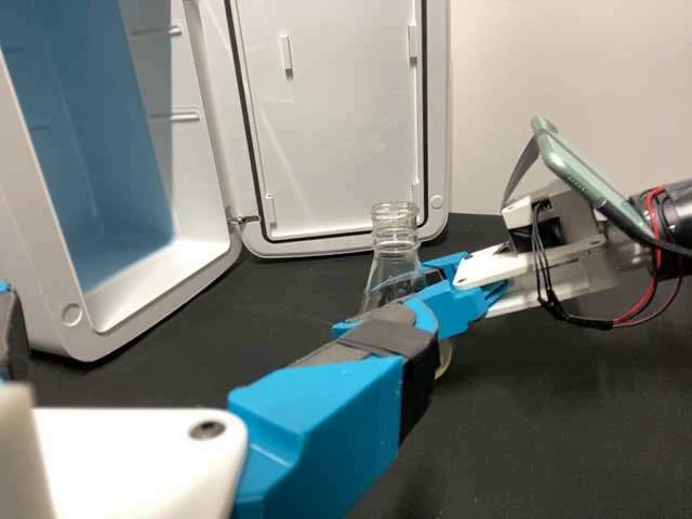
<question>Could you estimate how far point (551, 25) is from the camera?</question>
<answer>617 mm.</answer>
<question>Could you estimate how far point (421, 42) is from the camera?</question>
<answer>544 mm.</answer>
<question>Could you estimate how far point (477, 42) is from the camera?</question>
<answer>652 mm.</answer>
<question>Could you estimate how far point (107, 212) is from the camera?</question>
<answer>680 mm.</answer>
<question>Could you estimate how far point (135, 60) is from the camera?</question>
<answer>561 mm.</answer>
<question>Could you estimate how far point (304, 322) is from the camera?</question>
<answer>482 mm.</answer>
